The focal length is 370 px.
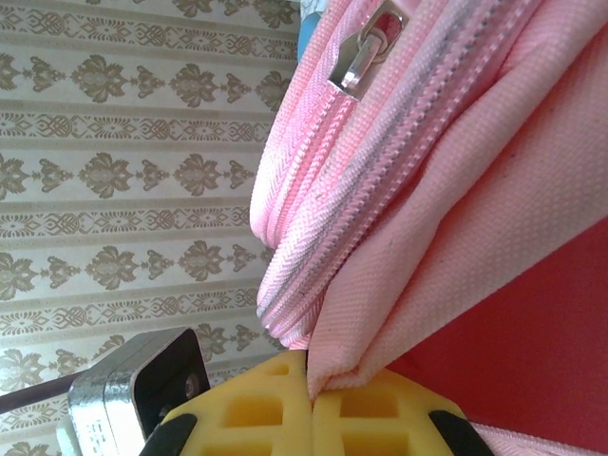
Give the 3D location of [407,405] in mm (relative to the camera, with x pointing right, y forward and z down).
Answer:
(17, 64, 31)

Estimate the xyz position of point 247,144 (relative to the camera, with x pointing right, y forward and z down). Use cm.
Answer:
(-10.0, 62.5, -14.0)

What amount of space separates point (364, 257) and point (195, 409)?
0.131ft

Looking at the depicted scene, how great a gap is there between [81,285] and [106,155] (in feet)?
0.652

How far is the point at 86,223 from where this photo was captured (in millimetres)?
548

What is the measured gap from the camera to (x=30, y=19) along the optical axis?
1.664 feet

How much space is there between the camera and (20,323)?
1.726 ft

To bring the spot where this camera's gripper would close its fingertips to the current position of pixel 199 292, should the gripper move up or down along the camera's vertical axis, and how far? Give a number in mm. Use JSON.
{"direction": "down", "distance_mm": 71}

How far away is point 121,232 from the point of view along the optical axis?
0.566m

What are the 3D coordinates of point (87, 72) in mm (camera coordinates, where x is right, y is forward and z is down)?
(-319, 535, -226)

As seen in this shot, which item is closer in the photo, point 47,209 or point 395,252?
point 395,252

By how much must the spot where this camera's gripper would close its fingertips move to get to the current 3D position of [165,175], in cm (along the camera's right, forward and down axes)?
(-22.3, 49.0, -11.8)

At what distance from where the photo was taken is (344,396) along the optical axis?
0.069 meters

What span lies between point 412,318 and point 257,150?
1.942ft

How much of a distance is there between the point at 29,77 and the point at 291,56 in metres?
0.391

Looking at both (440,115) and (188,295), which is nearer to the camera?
(440,115)

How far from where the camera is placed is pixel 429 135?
6.3 centimetres

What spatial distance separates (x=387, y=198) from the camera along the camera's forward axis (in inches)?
2.61

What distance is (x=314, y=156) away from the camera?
7.8 cm

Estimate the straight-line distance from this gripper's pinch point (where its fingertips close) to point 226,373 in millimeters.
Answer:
604

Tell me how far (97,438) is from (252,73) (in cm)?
59.9

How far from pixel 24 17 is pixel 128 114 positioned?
17.4 cm

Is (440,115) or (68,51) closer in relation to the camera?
(440,115)

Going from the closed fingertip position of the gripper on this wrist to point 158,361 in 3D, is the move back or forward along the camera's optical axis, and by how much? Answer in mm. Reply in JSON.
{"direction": "forward", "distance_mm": 30}

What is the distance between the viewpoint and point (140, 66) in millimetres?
559
